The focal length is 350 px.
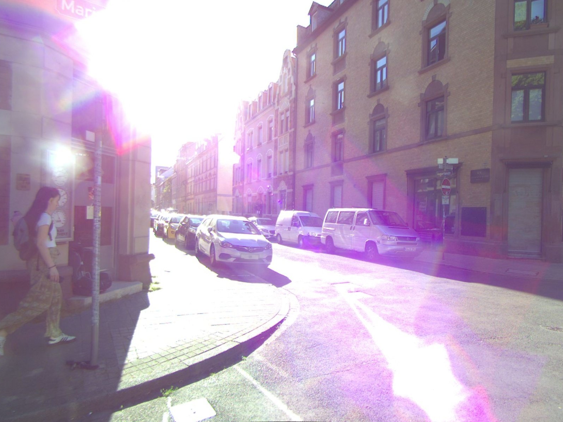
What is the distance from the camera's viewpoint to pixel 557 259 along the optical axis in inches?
472

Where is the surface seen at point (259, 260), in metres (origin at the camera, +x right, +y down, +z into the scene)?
(-0.62, 1.37, 9.98)

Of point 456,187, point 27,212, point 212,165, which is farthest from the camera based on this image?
point 212,165

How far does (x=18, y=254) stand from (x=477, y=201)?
46.5ft

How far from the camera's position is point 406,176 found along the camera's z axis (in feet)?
55.0

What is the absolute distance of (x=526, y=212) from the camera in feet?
41.3

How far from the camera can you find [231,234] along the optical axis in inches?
396

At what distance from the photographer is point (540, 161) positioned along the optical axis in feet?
39.9

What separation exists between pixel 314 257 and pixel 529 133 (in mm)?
8936

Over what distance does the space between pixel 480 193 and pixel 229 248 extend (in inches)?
391

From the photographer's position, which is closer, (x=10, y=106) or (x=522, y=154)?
(x=10, y=106)

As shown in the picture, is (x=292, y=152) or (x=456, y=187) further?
(x=292, y=152)

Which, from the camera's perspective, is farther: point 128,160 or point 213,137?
point 213,137

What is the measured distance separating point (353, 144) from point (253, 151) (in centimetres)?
1801

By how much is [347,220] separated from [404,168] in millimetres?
4617

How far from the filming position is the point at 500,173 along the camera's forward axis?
12675 mm

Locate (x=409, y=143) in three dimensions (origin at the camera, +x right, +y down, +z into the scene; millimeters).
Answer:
(6174, -3142, 16580)

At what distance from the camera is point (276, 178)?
3084cm

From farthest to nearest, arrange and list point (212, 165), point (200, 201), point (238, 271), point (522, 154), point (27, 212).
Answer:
point (200, 201)
point (212, 165)
point (522, 154)
point (238, 271)
point (27, 212)

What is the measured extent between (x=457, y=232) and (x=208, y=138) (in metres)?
50.3

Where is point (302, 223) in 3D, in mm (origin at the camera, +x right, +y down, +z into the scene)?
(1075, 607, 17530)

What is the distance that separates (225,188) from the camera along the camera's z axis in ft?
173

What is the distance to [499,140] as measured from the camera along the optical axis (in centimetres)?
1268
